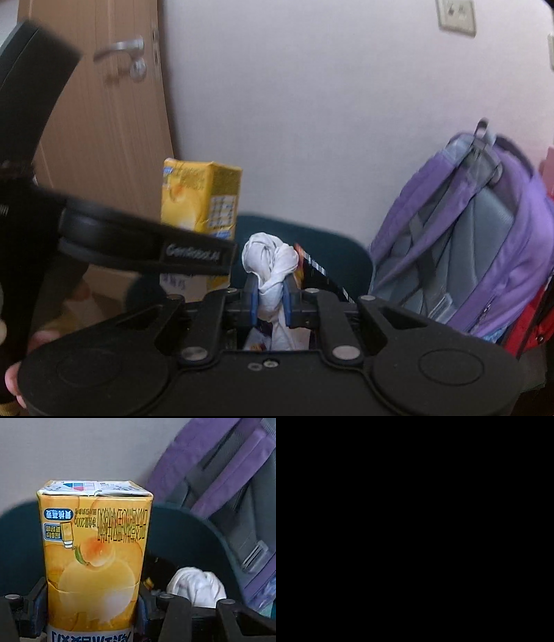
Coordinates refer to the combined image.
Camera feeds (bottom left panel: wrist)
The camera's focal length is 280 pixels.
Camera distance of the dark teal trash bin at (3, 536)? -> Approximately 23.9 centimetres
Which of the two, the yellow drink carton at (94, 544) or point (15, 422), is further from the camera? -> Point (15, 422)
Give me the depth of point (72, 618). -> Approximately 11.2 centimetres
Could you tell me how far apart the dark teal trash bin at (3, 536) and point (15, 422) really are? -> Approximately 31.8 centimetres
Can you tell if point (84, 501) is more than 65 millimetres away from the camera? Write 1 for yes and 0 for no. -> 1
